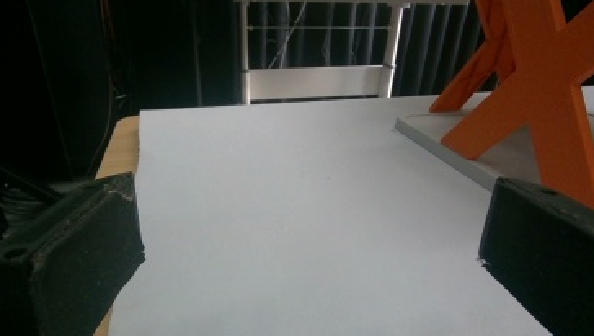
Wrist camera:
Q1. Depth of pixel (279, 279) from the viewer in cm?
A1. About 18.0 cm

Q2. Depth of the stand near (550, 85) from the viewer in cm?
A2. About 22.4 cm

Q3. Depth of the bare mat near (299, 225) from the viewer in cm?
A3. About 22.3 cm

